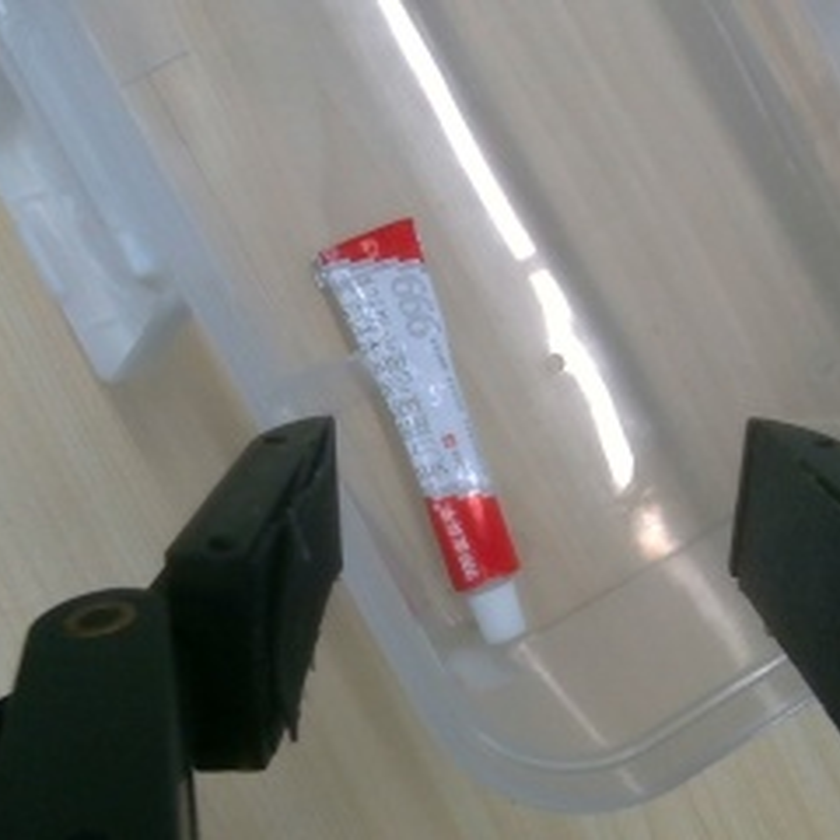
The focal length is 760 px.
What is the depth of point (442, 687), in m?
0.146
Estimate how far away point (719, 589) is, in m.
0.246
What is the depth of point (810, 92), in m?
0.252
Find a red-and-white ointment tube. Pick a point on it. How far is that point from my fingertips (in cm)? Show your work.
Where the fingertips would meet: pixel (528, 464), depth: about 11.2 cm
Red-and-white ointment tube: pixel (372, 271), depth: about 22.9 cm
Forward = object depth - fingertip depth = 22.9 - 11.2 = 11.7 cm
Right of the fingertips: about -3.7 cm
Down from the fingertips: about -5.1 cm
Straight-line distance = sqrt(forward^2 + right^2 + down^2) = sqrt(11.7^2 + (-3.7)^2 + (-5.1)^2) = 13.3 cm
